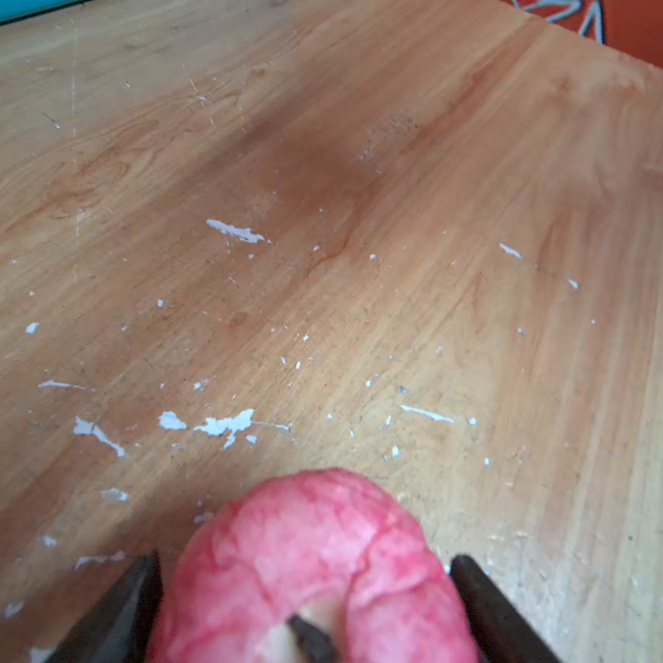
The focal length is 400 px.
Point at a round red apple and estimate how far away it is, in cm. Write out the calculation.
Position in the image: (315, 547)
Opposite edges: (165, 594), (456, 594)
Size in the image = 456 − 165 = 291 px
Actual size ≈ 5.0 cm
Distance from the camera = focal length × actual size ÷ size in the image = 400 × 5.0 ÷ 291 = 6.9 cm
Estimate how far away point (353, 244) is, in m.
0.196
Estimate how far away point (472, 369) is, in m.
0.169
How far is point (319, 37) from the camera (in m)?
0.296
